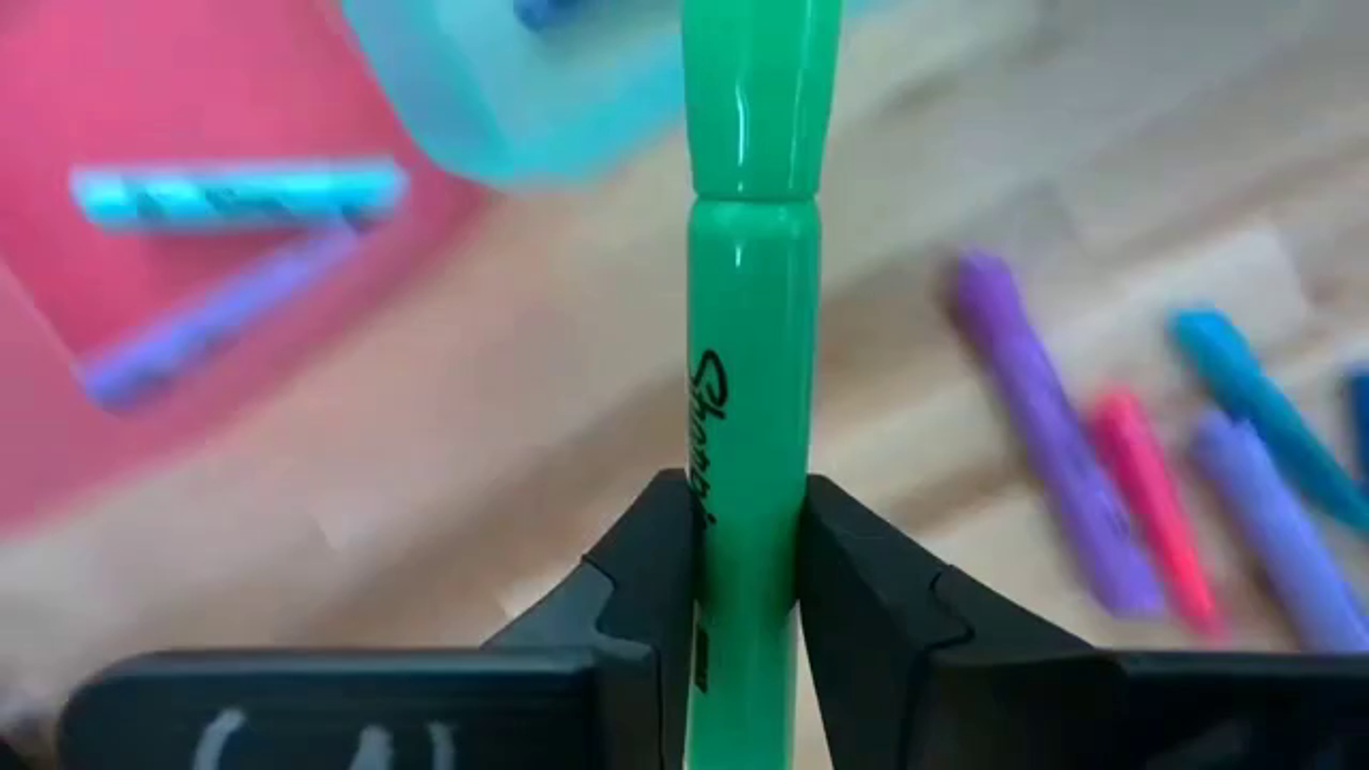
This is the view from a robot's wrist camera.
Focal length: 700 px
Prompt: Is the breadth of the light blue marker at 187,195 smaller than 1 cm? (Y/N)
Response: N

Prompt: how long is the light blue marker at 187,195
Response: 10.7 cm

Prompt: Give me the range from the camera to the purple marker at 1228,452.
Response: 21.3 cm

